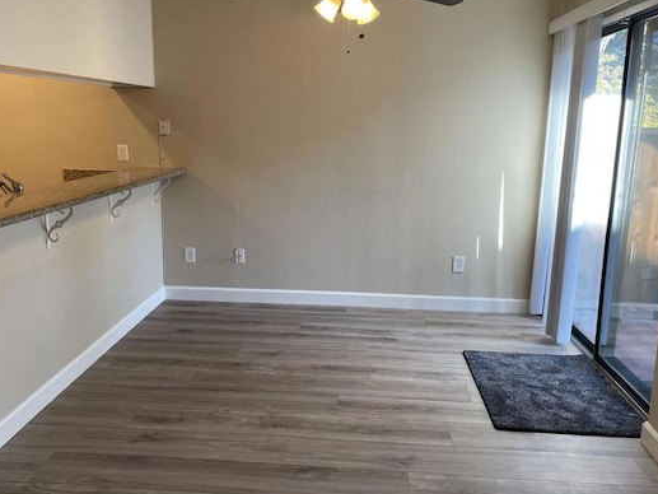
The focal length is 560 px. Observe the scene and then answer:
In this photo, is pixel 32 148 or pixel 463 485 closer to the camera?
pixel 463 485

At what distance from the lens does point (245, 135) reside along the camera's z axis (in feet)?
13.9

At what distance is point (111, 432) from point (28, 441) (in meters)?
0.36

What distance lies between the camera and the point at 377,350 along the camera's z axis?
3.66 m

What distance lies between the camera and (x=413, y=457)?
8.25 feet

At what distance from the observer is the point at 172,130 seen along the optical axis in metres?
4.25

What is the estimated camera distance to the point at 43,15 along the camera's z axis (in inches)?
107

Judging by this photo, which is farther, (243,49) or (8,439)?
(243,49)

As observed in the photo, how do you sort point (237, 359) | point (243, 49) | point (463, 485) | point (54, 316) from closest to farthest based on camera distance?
1. point (463, 485)
2. point (54, 316)
3. point (237, 359)
4. point (243, 49)

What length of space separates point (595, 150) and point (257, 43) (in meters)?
2.46

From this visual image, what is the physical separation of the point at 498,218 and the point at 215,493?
292 cm

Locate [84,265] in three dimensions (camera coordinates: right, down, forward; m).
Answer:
(-1.43, 0.11, 3.25)

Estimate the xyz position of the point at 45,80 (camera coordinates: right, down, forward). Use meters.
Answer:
(-2.07, -1.21, 4.00)

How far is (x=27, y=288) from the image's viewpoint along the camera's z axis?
2.69 metres

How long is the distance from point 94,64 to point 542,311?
11.7ft

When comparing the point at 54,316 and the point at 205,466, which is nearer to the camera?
the point at 205,466

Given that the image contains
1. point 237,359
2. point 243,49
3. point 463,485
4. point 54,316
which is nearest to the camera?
point 463,485

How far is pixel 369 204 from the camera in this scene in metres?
4.32

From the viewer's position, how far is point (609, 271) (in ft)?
11.4

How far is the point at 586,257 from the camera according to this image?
148 inches

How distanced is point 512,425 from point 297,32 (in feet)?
9.80

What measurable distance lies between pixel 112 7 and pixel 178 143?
1.09 metres

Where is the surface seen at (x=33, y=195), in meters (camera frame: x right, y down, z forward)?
(-1.43, -0.25, 2.67)
